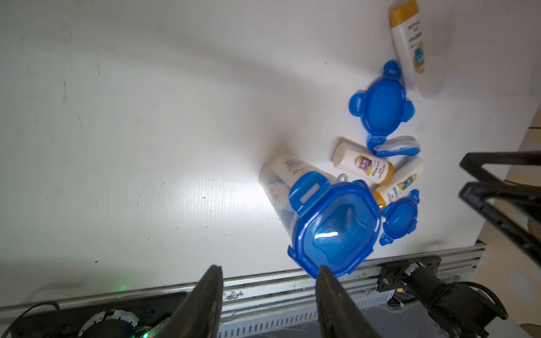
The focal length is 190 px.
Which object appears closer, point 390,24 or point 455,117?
point 390,24

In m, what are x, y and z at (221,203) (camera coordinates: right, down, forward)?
(-0.069, 0.047, 0.273)

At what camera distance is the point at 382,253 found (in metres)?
0.416

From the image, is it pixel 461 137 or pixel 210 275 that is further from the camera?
pixel 461 137

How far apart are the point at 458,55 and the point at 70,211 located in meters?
0.619

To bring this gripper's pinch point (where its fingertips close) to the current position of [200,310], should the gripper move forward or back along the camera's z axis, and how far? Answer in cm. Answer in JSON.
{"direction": "back", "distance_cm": 2.8}

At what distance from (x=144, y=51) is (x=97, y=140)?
10.6cm

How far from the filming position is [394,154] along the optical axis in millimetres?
332

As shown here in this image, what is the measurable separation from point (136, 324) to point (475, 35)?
27.39 inches

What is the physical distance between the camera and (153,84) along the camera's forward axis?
21.1 centimetres

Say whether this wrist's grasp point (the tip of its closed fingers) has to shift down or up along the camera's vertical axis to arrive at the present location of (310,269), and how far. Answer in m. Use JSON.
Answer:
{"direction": "down", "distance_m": 0.030}

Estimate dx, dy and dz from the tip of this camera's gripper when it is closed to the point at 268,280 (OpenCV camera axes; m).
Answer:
(-0.003, 0.138, 0.244)

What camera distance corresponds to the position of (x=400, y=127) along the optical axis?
335mm

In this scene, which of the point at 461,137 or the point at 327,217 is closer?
the point at 327,217

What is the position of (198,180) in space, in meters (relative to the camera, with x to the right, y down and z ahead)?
(-0.096, 0.014, 0.254)

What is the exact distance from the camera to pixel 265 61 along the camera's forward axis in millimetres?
239

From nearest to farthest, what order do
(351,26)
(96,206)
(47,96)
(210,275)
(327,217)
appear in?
(210,275), (327,217), (47,96), (96,206), (351,26)

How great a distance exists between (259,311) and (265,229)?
16.1cm

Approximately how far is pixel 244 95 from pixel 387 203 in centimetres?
30.7

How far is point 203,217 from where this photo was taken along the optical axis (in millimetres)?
270

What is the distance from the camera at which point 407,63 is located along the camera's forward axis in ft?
0.922

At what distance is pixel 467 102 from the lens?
0.368 meters

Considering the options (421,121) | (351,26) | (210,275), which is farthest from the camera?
(421,121)

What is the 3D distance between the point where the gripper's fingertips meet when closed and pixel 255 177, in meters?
0.188

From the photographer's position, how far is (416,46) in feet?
0.890

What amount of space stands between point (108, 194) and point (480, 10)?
0.624m

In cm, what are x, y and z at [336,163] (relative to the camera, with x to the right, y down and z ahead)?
(10.6, -0.8, 29.9)
